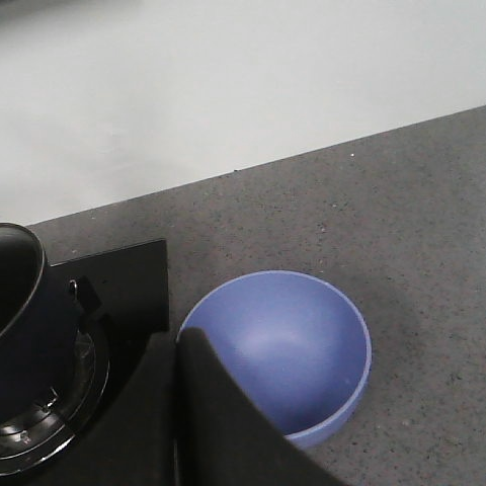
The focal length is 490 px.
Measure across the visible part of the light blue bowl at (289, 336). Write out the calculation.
Real size ≈ 14.6 cm
Opposite edges: (233, 279), (355, 408)
Apparent size = sqrt((355 - 233)^2 + (408 - 279)^2) = 178 px
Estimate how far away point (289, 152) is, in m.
0.657
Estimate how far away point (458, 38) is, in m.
0.569
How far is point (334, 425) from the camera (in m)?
0.341
